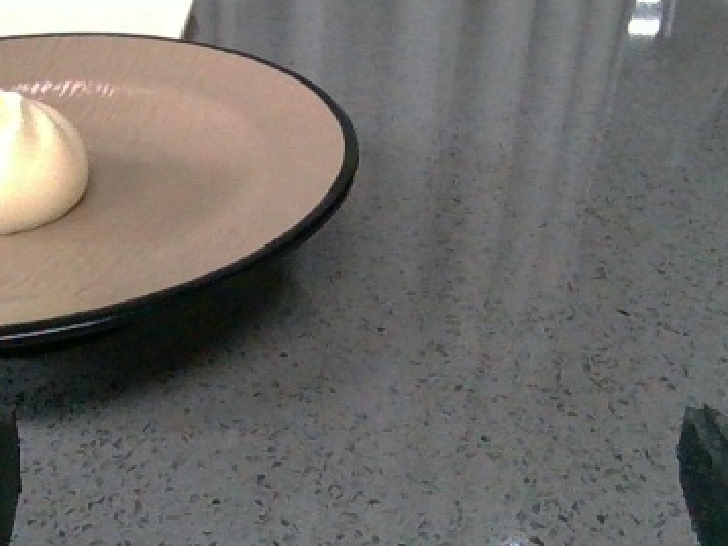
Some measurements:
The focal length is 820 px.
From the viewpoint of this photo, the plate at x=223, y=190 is 28.0cm away.
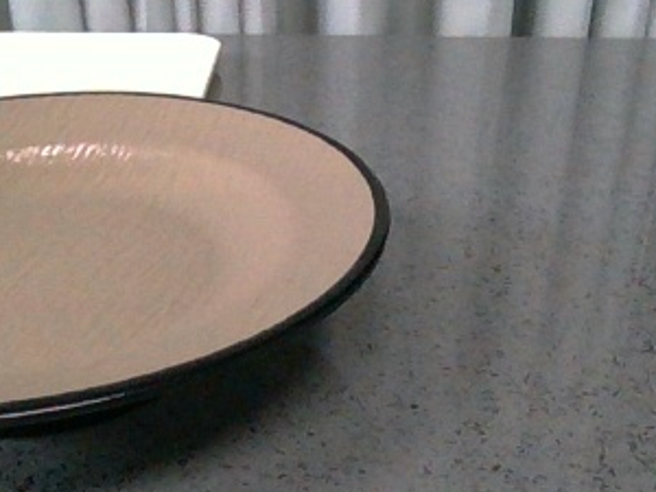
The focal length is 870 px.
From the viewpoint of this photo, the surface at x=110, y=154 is 34.8cm away.
